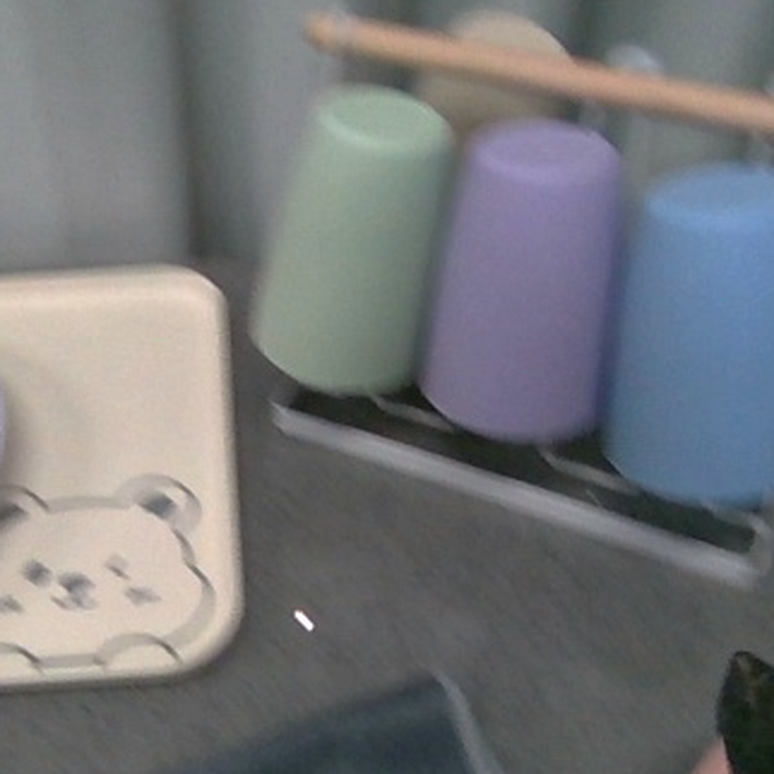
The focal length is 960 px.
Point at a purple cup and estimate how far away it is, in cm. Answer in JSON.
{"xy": [522, 280], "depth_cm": 35.2}
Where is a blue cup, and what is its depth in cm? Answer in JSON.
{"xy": [715, 335], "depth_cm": 32.8}
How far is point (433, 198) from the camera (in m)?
0.366
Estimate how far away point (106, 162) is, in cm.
54.7
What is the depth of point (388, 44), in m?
0.386
